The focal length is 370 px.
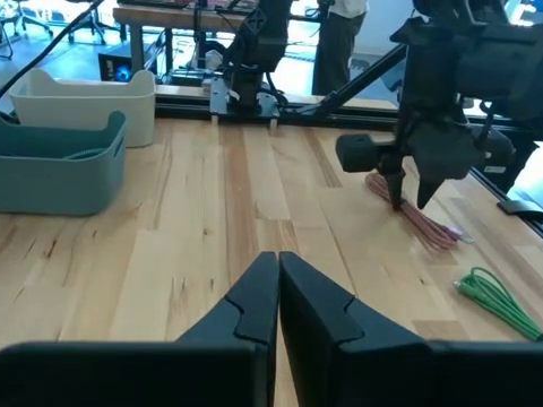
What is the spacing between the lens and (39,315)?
293 millimetres

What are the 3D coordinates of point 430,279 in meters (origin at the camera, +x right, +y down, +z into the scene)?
(0.167, 0.081, 0.397)

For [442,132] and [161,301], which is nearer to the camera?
[161,301]

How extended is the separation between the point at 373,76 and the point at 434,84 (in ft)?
1.064

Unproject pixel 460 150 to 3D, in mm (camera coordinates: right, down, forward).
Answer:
(183, -51, 369)

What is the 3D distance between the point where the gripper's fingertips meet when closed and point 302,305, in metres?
0.034

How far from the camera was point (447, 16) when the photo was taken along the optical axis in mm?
348

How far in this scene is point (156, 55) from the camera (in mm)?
2591

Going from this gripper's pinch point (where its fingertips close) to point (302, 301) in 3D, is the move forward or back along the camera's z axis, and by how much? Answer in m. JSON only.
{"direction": "back", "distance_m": 0.034}

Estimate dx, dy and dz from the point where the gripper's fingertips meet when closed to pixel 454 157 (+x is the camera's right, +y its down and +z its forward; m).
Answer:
(0.173, -0.064, 0.255)

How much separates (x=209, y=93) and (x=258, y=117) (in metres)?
0.145

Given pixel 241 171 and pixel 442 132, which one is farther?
pixel 241 171

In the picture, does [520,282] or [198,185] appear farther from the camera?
[198,185]

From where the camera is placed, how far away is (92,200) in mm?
390

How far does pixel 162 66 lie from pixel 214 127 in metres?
2.452

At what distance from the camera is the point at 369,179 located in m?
0.543

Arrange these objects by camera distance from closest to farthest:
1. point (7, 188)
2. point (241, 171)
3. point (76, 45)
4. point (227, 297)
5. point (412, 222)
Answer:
point (227, 297) < point (7, 188) < point (412, 222) < point (241, 171) < point (76, 45)

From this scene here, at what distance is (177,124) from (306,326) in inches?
24.37

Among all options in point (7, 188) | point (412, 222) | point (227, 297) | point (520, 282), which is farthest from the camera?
point (412, 222)

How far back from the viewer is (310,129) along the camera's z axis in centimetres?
70.0

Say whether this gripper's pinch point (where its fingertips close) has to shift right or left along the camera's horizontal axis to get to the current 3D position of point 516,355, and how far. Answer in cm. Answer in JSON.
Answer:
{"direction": "right", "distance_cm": 2.1}

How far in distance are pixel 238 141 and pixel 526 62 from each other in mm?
404

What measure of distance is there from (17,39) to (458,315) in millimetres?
4811

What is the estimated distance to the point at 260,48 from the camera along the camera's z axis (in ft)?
1.998

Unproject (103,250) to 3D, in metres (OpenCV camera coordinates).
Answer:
(-0.174, 0.049, 0.367)

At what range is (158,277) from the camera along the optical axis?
0.347m

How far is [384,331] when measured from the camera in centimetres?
6.1
